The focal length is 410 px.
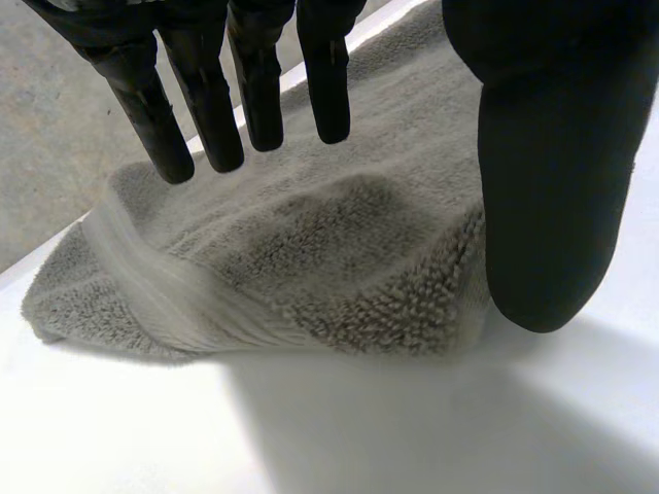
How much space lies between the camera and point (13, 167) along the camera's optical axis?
1.886 ft

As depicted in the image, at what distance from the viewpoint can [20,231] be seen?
599mm

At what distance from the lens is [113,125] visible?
62.1 centimetres

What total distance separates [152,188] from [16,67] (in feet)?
1.251

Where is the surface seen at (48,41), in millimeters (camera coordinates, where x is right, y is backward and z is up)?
(-391, -556, 290)

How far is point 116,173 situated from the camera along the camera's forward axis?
1.233 ft

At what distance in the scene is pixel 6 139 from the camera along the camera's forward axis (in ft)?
1.846

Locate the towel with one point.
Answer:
(309, 258)

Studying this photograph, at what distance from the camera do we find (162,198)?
1.143ft

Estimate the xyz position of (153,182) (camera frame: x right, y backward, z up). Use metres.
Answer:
(-0.160, -0.365, 0.062)

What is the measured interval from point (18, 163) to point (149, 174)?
35.1cm

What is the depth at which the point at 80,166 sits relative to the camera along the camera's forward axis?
24.18 inches

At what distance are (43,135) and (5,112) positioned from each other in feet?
0.159

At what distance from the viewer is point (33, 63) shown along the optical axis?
55.5 centimetres
